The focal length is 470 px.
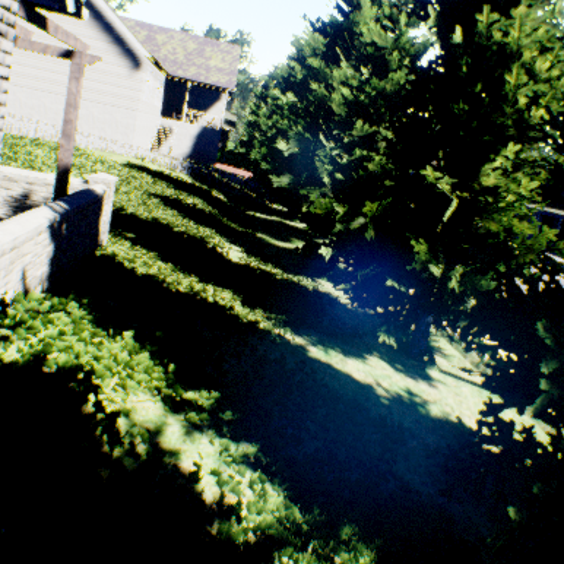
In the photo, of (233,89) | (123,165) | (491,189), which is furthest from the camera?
(233,89)

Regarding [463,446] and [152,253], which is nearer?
[463,446]

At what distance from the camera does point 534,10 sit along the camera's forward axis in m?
6.88

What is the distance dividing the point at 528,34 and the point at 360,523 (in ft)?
25.5

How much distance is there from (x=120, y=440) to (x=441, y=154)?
715 cm

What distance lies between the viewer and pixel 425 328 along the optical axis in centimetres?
964

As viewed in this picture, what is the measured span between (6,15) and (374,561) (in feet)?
17.7

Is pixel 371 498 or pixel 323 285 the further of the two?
pixel 323 285

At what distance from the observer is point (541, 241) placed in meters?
7.40

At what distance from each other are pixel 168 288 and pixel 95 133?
76.0ft

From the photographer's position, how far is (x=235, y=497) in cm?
407

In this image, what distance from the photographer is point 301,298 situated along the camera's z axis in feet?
38.6

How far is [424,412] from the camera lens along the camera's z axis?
7.46 m

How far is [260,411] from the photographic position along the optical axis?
17.7 feet

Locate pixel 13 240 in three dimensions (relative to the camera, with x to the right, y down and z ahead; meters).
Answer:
(-2.75, -0.47, 5.19)

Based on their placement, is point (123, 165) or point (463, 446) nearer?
point (463, 446)

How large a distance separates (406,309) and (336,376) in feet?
7.13

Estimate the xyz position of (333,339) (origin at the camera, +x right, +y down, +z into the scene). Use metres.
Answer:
(1.06, 1.10, 9.42)

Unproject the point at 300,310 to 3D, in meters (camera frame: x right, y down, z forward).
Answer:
(0.45, 0.59, 10.53)

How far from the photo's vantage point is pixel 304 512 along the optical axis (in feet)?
13.6

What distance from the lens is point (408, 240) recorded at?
28.1 ft

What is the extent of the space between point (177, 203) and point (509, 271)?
16.1 m

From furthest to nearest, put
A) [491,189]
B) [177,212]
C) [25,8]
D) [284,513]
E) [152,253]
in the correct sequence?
[177,212] → [152,253] → [491,189] → [25,8] → [284,513]
